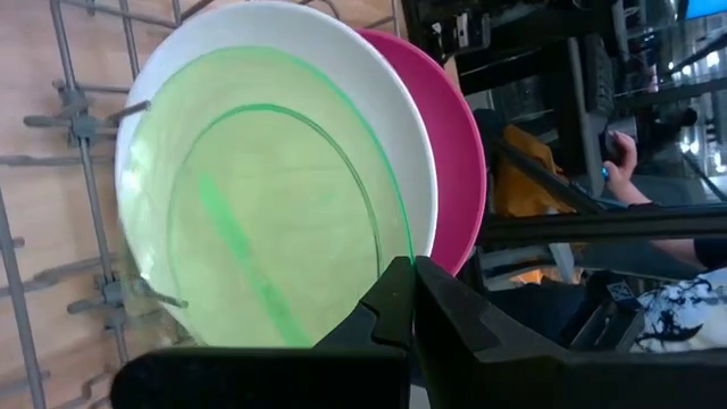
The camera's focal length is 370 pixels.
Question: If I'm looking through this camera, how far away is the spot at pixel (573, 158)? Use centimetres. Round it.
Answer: Looks like 83 cm.

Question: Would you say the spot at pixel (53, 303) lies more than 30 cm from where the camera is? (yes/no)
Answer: no

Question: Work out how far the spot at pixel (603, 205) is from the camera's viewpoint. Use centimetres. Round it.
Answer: It's about 50 cm away.

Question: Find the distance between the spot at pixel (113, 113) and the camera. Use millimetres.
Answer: 249 mm or so.

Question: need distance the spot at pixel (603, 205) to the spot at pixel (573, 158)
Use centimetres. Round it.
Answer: Somewhere around 38 cm.

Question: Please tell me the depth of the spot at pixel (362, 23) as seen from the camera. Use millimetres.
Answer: The spot at pixel (362, 23) sits about 503 mm away.

